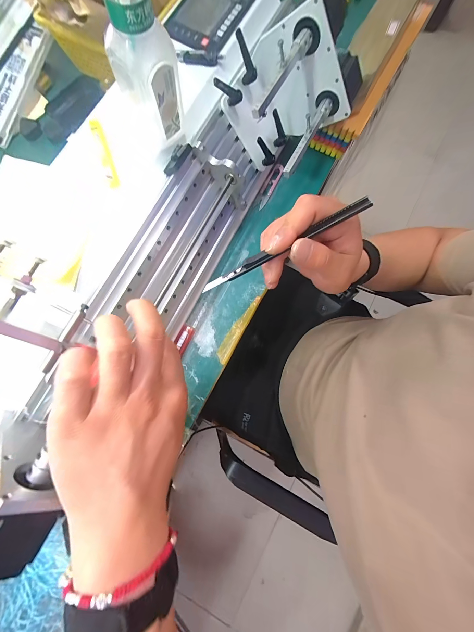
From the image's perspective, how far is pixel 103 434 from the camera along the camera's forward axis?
6.06 inches

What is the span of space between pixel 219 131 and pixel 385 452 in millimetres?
479

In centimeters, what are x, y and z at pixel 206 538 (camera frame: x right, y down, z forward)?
(-12.3, 89.1, 97.7)

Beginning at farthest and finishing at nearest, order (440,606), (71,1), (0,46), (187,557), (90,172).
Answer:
(187,557), (0,46), (71,1), (90,172), (440,606)

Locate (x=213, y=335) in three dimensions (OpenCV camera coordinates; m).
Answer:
(-0.040, 0.033, 0.418)

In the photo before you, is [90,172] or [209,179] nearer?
[90,172]

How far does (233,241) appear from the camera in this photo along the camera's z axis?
17.65 inches

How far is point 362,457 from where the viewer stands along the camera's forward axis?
255 mm

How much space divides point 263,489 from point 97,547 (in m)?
0.39

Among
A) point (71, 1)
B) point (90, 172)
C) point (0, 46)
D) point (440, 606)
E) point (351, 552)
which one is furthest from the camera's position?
point (0, 46)

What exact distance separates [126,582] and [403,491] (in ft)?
0.70

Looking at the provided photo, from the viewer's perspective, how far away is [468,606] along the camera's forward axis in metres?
0.15

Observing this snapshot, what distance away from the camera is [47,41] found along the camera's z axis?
478 millimetres

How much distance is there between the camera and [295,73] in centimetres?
34.7

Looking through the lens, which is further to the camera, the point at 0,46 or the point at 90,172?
the point at 0,46

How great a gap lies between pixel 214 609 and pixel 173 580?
3.980 feet

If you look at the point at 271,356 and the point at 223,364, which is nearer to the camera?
the point at 223,364

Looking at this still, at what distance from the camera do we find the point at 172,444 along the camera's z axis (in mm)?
181

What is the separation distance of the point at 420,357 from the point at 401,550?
150mm

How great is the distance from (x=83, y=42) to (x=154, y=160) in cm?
32.5

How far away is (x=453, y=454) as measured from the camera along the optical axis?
0.586ft

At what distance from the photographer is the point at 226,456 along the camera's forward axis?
1.630 feet

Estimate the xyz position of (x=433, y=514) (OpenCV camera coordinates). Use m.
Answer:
(0.142, 0.143, 0.175)
